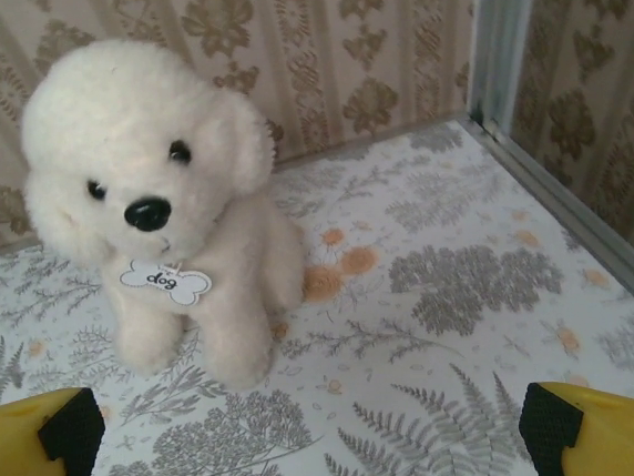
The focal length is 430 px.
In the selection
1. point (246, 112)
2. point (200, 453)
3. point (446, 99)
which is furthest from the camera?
point (446, 99)

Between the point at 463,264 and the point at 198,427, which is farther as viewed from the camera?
the point at 463,264

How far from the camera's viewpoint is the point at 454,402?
283mm

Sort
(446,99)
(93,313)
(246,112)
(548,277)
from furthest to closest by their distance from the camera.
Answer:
(446,99) → (93,313) → (548,277) → (246,112)

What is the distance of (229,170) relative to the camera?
24.4cm

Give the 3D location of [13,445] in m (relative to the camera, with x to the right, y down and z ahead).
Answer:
(-0.048, 0.033, 0.066)

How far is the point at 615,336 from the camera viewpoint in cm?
29.7

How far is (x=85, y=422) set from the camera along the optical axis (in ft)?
0.285

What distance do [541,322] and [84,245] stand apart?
0.311 meters

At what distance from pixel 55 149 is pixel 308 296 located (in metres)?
0.215

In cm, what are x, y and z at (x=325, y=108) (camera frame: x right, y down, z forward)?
(0.9, -14.9, 49.7)

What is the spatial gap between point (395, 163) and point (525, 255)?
17.0cm

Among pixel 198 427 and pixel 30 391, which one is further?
pixel 30 391

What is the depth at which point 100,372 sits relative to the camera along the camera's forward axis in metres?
0.343

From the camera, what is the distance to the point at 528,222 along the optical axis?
0.380m

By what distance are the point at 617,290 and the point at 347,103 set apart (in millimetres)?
324

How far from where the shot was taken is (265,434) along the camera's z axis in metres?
0.288

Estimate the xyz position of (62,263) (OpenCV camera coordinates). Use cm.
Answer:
(-26.7, 2.7, 44.5)

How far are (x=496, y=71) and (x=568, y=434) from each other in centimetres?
49.0

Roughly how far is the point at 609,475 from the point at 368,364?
24.8cm

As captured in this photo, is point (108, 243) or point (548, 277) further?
point (548, 277)

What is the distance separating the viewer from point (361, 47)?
46.2 cm

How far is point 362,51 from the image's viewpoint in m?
0.466
